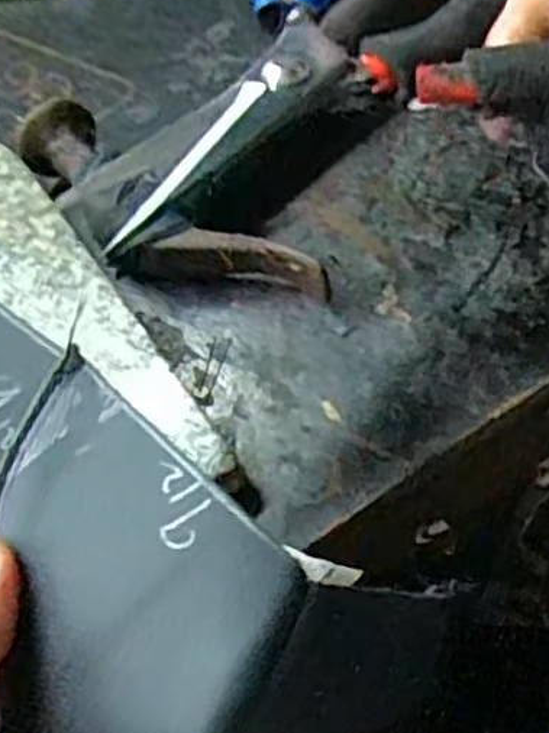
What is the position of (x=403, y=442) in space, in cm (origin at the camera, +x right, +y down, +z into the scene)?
(4.3, 2.6, 27.8)

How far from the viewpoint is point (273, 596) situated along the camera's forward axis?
17.1 centimetres

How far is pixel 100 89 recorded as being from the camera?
37.3cm

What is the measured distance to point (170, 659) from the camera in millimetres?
170

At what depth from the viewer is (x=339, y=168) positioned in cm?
33.4

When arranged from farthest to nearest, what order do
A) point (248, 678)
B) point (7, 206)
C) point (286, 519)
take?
point (7, 206), point (286, 519), point (248, 678)

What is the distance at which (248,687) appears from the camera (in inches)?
6.45

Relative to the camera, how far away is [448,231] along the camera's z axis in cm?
31.5

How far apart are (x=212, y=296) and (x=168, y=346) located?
0.025 meters

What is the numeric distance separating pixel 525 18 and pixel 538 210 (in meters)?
0.080

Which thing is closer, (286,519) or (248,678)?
(248,678)

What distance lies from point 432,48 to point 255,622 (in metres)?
0.162

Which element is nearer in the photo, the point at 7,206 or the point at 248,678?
the point at 248,678

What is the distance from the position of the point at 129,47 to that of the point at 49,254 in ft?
0.375

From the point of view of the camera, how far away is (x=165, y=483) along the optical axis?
0.613 feet

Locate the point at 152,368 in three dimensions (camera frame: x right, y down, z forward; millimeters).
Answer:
(-38, 3, 284)

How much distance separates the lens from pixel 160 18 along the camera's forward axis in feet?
1.268

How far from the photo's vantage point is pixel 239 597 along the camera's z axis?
0.564 ft

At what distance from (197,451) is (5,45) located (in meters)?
0.214

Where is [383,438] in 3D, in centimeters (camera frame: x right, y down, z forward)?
(3.7, 2.5, 28.0)

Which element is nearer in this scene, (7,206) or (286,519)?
(286,519)

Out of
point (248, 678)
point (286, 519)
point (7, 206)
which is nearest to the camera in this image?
point (248, 678)

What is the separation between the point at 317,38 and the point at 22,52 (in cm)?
17.9
